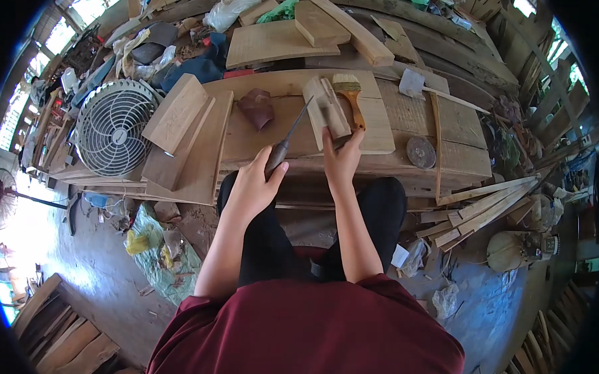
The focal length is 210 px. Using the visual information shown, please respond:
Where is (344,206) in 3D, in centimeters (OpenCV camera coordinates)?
(8.7, 3.7, 38.6)

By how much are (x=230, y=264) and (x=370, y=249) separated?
266mm

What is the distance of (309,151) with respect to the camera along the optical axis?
0.457 metres

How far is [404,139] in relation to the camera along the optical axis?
19.81 inches

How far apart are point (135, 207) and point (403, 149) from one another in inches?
62.05

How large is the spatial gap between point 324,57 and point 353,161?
1.146ft

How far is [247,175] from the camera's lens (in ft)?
1.062

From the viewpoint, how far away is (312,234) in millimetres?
1045

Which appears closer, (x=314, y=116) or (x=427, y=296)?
(x=314, y=116)

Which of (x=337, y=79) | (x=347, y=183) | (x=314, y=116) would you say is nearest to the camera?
(x=347, y=183)

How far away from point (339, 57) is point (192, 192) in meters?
0.541

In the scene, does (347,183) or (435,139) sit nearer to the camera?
(347,183)

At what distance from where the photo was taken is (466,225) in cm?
66.8

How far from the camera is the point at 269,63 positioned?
56.5cm

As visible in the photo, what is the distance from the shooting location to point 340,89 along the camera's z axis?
1.580 ft

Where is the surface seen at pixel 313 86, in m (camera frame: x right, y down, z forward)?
(0.034, -0.232, 0.431)

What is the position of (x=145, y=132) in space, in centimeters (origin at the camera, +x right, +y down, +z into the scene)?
(-31.7, -11.9, 32.4)

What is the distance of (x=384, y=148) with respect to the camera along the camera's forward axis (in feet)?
1.551

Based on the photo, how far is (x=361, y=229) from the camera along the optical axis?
386mm

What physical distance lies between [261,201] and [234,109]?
0.961 feet

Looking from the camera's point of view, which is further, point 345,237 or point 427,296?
point 427,296

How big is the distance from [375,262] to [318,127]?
312 millimetres

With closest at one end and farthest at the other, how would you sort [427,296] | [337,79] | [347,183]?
[347,183]
[337,79]
[427,296]
